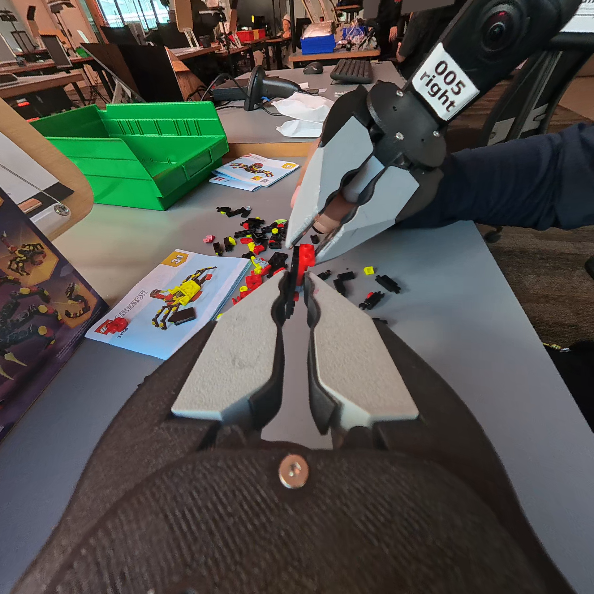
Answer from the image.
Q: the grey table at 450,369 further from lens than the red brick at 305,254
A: yep
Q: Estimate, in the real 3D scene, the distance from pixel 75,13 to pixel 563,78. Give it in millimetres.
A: 7543 mm
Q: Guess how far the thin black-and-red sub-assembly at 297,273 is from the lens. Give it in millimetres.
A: 136 mm
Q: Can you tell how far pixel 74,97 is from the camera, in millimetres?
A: 4090 mm
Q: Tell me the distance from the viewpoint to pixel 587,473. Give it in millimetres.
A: 139 mm
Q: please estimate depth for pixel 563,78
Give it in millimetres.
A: 961 mm
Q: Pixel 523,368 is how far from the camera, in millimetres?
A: 182 mm
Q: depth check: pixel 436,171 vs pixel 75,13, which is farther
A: pixel 75,13
